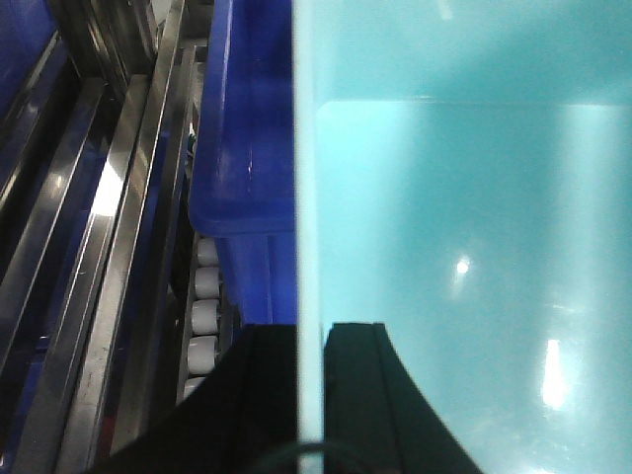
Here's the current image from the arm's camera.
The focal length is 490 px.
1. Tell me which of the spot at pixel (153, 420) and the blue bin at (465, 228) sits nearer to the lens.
the blue bin at (465, 228)
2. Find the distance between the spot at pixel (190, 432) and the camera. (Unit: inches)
approximately 2.9 inches
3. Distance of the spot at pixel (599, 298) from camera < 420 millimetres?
yep
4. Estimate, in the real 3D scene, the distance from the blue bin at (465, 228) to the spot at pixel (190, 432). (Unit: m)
approximately 0.159 metres
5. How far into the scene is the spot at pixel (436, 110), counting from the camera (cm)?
approximately 22.5 centimetres
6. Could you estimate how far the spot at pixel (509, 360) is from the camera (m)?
approximately 0.191 metres
